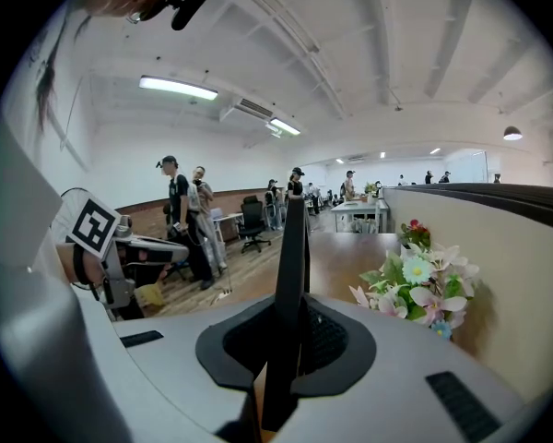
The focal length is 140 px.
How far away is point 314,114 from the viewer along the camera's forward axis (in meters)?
3.505

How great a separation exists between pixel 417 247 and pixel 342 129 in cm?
497.8

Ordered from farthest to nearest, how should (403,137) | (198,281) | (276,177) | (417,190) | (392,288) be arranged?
(276,177) → (403,137) → (198,281) → (417,190) → (392,288)

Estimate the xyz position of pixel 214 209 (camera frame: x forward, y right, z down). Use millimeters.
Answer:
(3325, -1546, -288)

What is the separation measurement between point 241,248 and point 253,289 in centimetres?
291.1

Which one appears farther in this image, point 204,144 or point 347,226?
point 204,144

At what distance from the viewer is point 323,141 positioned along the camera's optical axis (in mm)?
4205

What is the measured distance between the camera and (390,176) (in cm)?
364.7

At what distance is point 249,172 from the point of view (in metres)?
4.148

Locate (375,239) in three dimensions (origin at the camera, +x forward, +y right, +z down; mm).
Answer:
(651, 543, 98)

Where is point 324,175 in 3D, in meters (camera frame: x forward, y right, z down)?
(5.296, 1.947, -1.877)

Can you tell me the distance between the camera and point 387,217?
1443 millimetres

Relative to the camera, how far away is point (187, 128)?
2.768 meters

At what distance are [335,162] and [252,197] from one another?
12.301ft

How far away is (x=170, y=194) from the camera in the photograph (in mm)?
1571

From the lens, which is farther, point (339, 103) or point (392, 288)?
point (339, 103)

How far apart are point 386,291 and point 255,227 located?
9.613 feet

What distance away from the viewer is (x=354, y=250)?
584 millimetres

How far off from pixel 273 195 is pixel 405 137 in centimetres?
426.2

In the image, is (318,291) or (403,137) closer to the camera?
(318,291)

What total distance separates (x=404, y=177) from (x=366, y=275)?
524.7cm

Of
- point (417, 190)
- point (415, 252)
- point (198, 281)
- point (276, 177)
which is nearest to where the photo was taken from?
point (415, 252)

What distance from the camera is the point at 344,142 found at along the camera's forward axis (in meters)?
3.805
